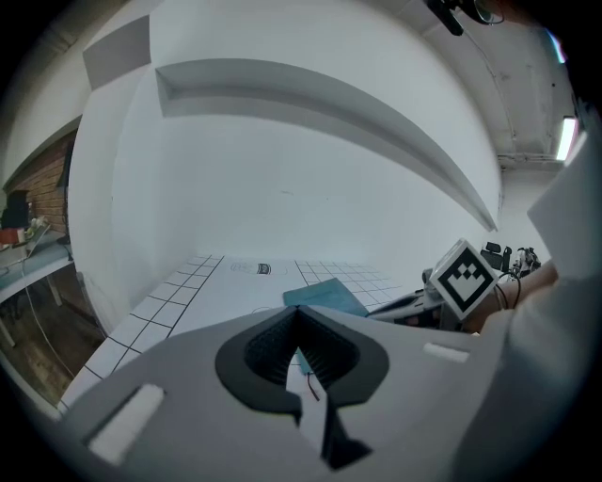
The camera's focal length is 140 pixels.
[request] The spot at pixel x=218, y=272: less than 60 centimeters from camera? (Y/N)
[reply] Y
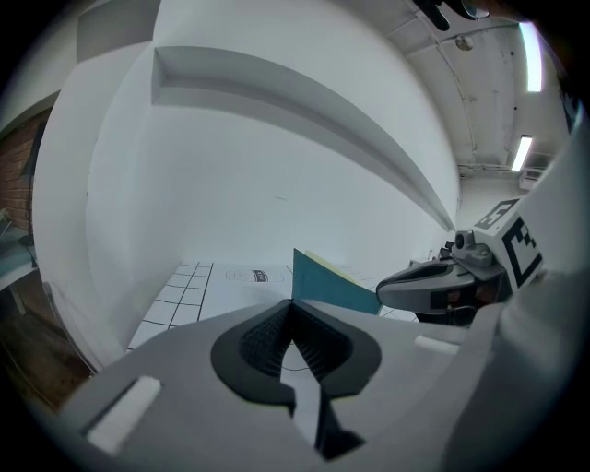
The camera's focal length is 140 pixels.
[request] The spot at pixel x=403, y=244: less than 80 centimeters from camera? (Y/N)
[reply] N
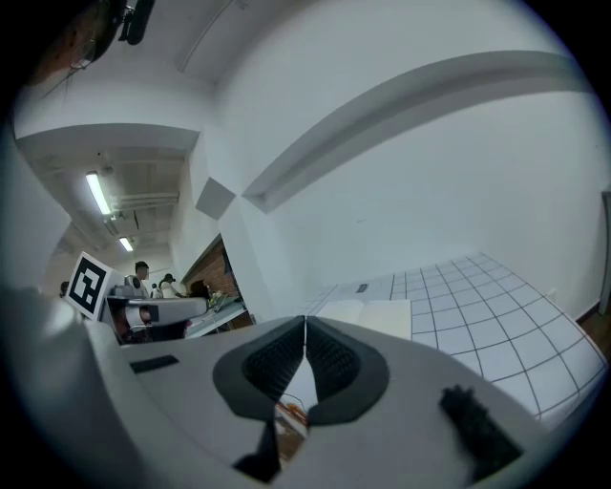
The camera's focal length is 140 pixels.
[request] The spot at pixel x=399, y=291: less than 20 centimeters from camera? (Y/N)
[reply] N
